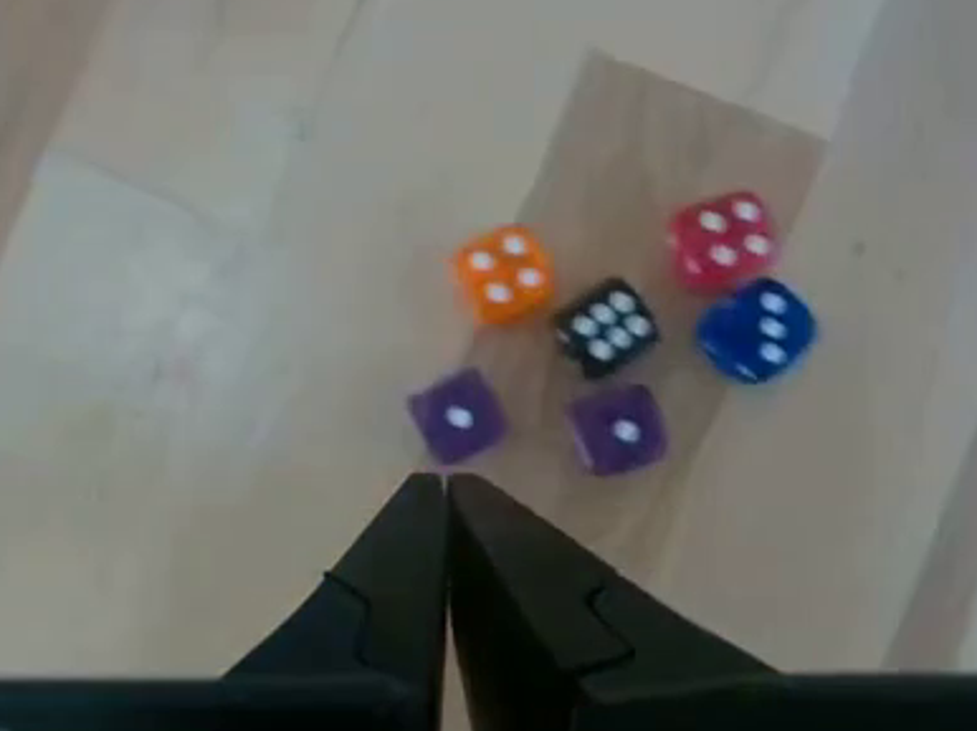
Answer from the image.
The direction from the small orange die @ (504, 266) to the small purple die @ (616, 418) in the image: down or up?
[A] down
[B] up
A
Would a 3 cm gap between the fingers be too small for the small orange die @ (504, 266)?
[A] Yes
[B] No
B
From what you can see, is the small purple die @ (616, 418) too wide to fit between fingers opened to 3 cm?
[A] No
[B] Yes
A
